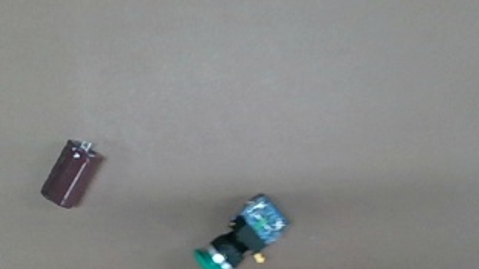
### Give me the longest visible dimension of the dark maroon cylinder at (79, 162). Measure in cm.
approximately 5.6 centimeters

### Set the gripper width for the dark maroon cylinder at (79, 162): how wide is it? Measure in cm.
approximately 3.1 centimeters

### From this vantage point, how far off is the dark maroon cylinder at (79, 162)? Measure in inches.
approximately 19.2 inches

